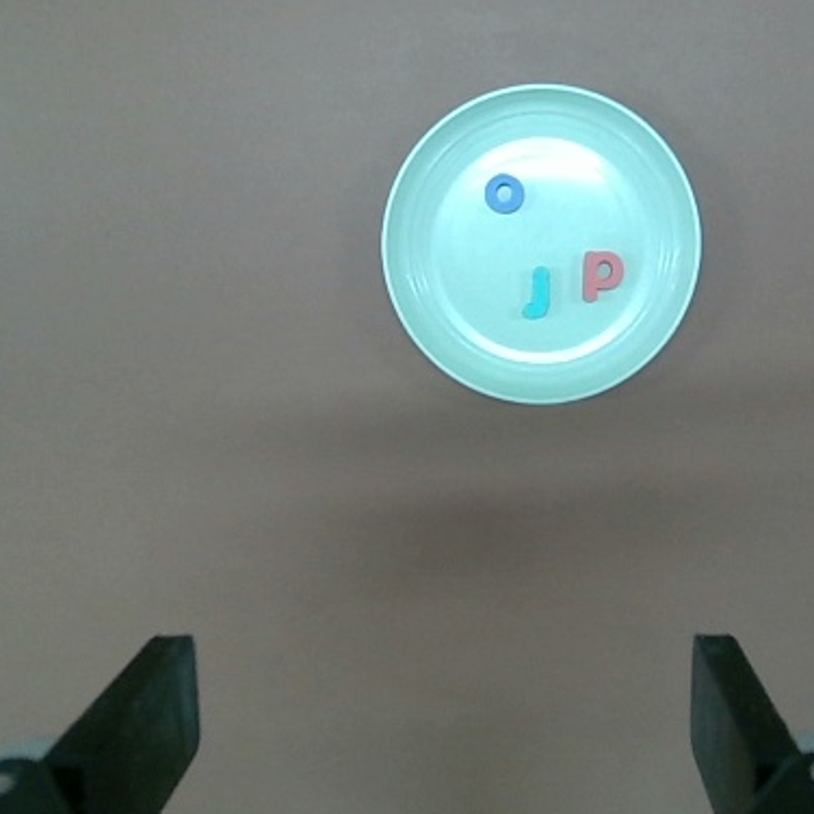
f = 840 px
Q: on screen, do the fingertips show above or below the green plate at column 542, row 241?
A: In the image, the fingertips are below the green plate at column 542, row 241.
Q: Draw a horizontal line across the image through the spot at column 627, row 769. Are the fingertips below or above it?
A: In the image, the fingertips are above the spot at column 627, row 769.
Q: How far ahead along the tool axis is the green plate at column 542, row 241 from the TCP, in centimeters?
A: 38.6 cm along the approach axis.
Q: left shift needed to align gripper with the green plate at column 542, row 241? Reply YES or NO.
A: NO
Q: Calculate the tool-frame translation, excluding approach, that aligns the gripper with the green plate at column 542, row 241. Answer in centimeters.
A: Move 3.7 cm to the right and 9.0 cm up.
